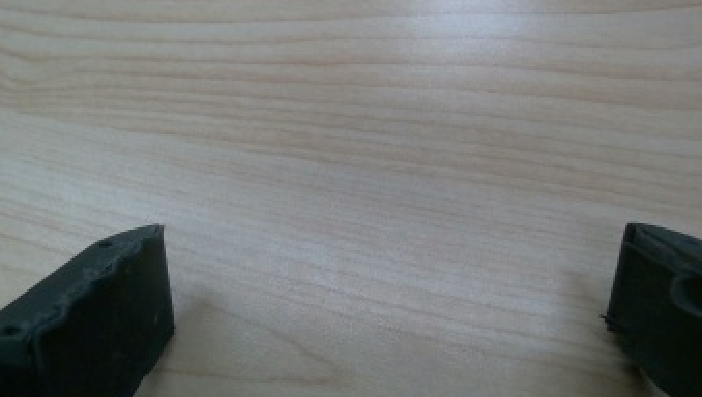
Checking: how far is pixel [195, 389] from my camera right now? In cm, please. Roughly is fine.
10cm.
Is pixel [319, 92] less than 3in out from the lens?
No
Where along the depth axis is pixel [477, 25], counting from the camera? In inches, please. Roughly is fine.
Looks like 6in.
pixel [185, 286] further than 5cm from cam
Yes
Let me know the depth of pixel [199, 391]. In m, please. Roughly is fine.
Its depth is about 0.10m.
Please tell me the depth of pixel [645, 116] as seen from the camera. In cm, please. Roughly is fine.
Its depth is about 13cm.
